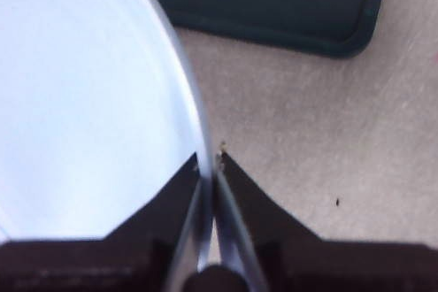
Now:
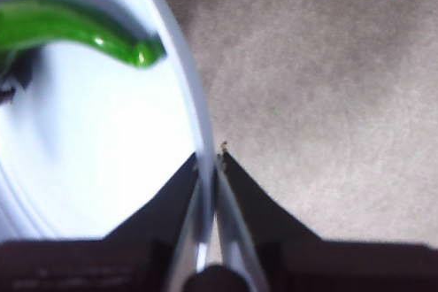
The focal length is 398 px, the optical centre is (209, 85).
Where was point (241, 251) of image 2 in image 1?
on the gripper
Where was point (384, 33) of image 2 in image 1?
[229, 74]
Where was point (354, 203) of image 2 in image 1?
hidden
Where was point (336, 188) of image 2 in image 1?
hidden
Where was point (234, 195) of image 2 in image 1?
on the gripper
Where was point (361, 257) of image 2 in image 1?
on the gripper
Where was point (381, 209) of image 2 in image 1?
hidden
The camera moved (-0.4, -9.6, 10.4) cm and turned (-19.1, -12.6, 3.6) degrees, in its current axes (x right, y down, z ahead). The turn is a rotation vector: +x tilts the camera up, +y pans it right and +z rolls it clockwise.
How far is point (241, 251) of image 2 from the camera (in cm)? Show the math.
Match in image 1: it moves with the camera, so can't triangulate
Depth by eye ≈ 8.7 cm
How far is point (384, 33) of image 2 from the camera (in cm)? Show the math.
Match in image 1: (229, 74)
Lens distortion: small
Corrected for the turn = (229, 74) rotated by (19.1, 12.6, -3.6) degrees = (319, -73)
Shift in y = -73 - 33 = -106 px
Pixels from centre = -73 - 85 = -158 px
Depth = (focal length * move down - pixels from centre * move ahead) / shift = (398 * (-9.6) - (-158) * 10.4) / (-106) = (-3820.8 - (-1643.2)) / (-106) = -2177.6 / (-106) = 20.5 cm
